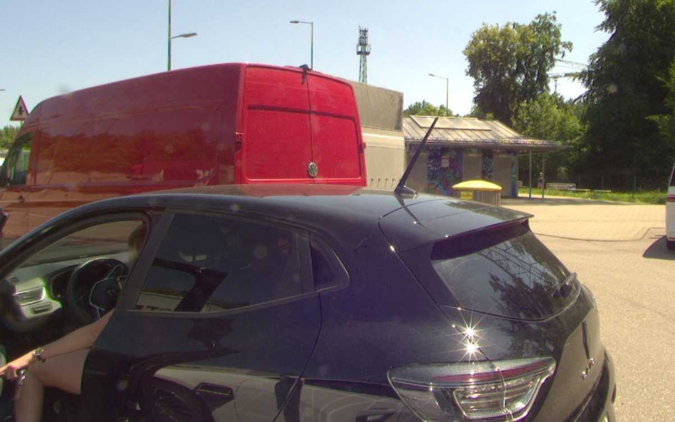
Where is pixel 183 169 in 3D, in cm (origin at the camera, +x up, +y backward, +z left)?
(39, -548, 145)

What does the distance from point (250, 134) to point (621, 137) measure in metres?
51.1

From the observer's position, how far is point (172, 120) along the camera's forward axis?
5.65m

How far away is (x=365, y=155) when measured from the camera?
6298mm

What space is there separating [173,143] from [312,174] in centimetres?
139

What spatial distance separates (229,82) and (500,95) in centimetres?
6254

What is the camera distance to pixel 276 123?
529cm

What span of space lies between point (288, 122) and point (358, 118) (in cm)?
108

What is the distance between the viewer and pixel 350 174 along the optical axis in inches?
238

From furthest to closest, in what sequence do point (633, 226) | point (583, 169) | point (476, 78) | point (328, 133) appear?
point (476, 78) → point (583, 169) → point (633, 226) → point (328, 133)

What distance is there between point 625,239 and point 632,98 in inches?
1569

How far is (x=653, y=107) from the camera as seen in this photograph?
48.2 metres

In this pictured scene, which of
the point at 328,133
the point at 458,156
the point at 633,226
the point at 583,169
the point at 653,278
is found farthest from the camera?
the point at 583,169

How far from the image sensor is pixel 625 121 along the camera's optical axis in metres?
48.8

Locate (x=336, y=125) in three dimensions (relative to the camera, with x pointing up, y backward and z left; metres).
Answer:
(0.88, -5.88, 0.01)

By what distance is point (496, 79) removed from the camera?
60.5 metres

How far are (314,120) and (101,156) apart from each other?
2548 millimetres

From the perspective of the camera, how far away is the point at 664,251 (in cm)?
1031

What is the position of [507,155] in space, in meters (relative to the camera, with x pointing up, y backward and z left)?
(2.94, -29.30, -9.30)

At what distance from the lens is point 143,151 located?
19.5ft

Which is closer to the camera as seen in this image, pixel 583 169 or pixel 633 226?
pixel 633 226

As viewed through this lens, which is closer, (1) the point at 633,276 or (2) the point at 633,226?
(1) the point at 633,276

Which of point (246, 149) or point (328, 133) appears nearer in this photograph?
point (246, 149)
